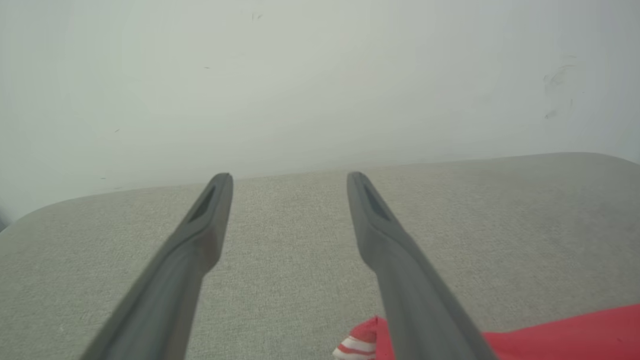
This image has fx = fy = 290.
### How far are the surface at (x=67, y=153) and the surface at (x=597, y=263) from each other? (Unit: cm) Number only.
89.0

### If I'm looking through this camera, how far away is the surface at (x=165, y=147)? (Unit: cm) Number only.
62.2

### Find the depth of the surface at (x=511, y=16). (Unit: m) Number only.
0.629

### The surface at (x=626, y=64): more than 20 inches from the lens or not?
yes

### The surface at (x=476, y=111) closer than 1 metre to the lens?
yes

